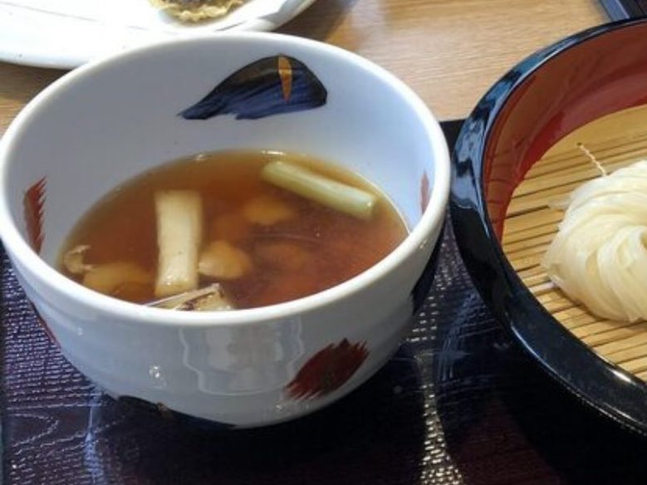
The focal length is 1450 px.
**Estimate how far from the lens the green onion piece near (320, 188) is.**
Around 44.7 cm

**Tell me the distance from the viewpoint to pixel (574, 308).**
Around 47.7 cm

**Judging from the image, how far is the dipping broth near (229, 232) from the green onion piece near (320, 188)?**
Around 3.2 cm

**need distance pixel (88, 218) to pixel (215, 454)**
Around 7.9 cm

**How far back from the lens is the dipping broth?**
Around 43.4 cm

**Can you tell how far pixel (215, 454) is from the camera?**
Around 41.9 cm

**distance camera pixel (88, 218)**
Around 42.6 cm

**What depth does the camera see pixel (636, 336) at?**
Around 47.1 cm

